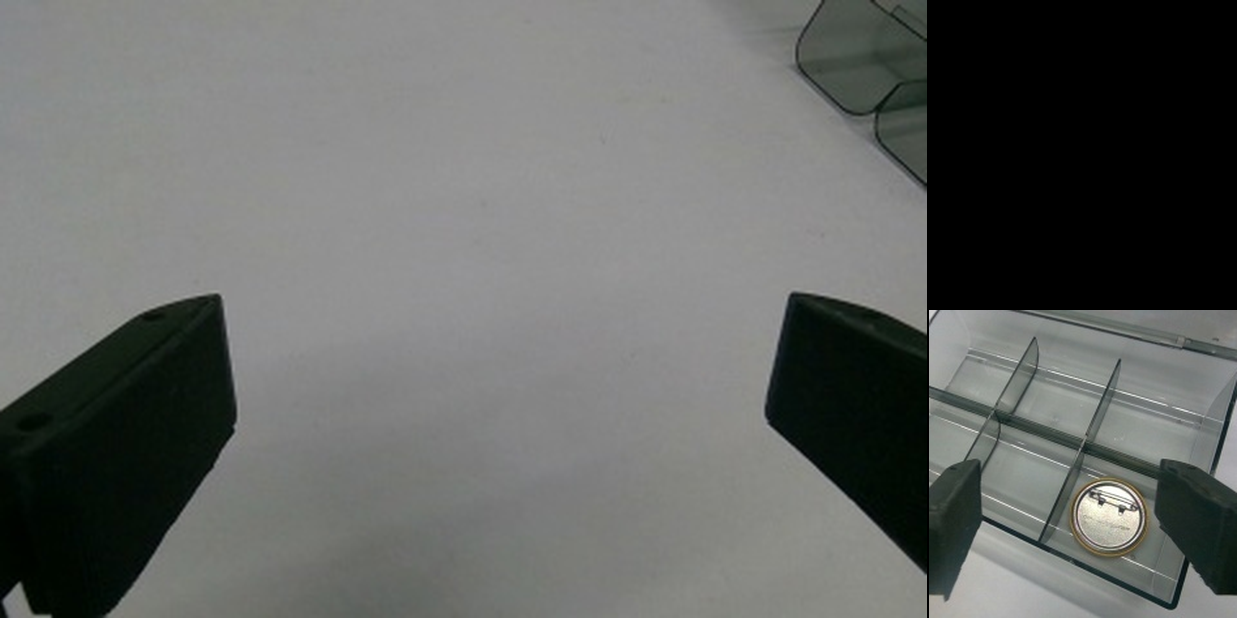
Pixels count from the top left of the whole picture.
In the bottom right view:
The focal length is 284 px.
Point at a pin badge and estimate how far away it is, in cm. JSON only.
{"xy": [1109, 518], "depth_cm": 15.9}
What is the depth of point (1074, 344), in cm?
20.0
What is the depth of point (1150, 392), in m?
0.186
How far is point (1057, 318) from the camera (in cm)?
16.7
